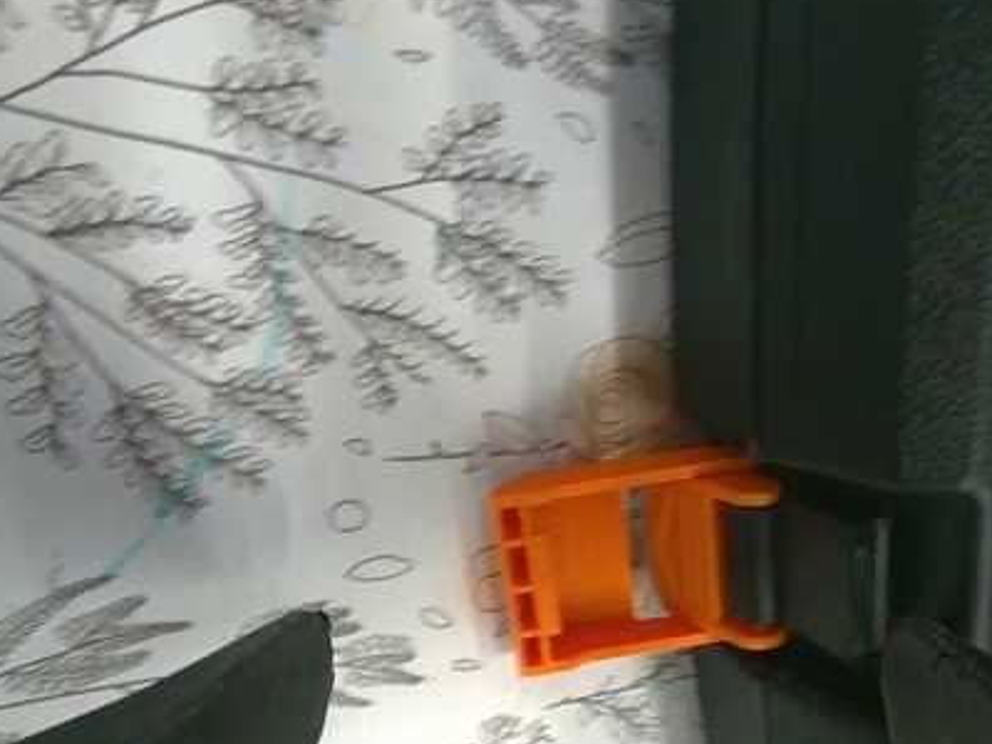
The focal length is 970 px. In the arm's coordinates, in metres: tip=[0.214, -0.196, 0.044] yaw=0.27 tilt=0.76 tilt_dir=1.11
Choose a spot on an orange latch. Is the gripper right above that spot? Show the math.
Orange latch: pixel (561, 534)
Spot straight below the gripper: (520, 573)
Error right in the picture ≈ 0.009 m
Error up in the picture ≈ 0.005 m
Picture right, in the arm's axes = (cos(yaw), sin(yaw)) = (cos(0.27), sin(0.27)) = (0.964, 0.267)
Picture up, in the arm's axes = (-sin(yaw), cos(yaw)) = (-0.267, 0.964)
Move = error right × picture right + error up × picture up = 0.009 × (0.964, 0.267) + 0.005 × (-0.267, 0.964) = (0.007, 0.007) m
New position = tip + move = (0.214, -0.196) + (0.007, 0.007) = (0.221, -0.189) m
Length of the move = √(0.007² + 0.007²) = 0.010 m
Lined up (within 0.02 m)? 0.010 < 0.02, so yes
